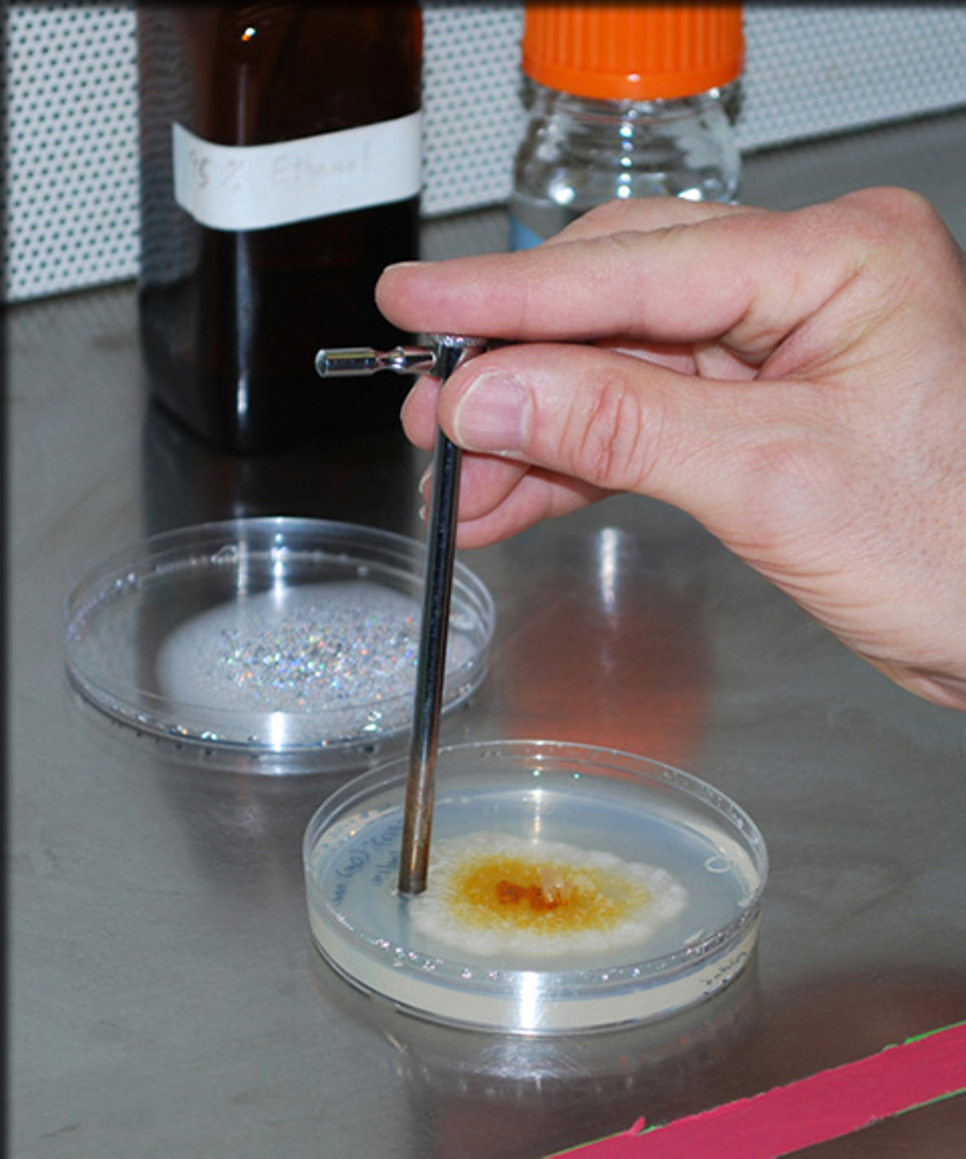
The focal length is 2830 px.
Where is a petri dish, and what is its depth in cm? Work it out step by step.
Location: (530, 866)
Opposite edges: (308, 886), (763, 886)
Size in the image = 763 − 308 = 455 px
Real size ≈ 8.6 cm
Depth = focal length × real size ÷ size in the image = 2830 × 8.6 ÷ 455 = 53.5 cm
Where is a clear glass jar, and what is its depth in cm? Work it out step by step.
Location: (618, 155)
Opposite edges: (514, 176), (733, 133)
Size in the image = √((733 − 514)² + (176 − 133)²) = 223 px
Real size ≈ 6.0 cm
Depth = focal length × real size ÷ size in the image = 2830 × 6.0 ÷ 223 = 76.1 cm
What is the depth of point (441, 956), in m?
0.51
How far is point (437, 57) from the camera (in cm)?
82.1
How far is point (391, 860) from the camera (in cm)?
54.5
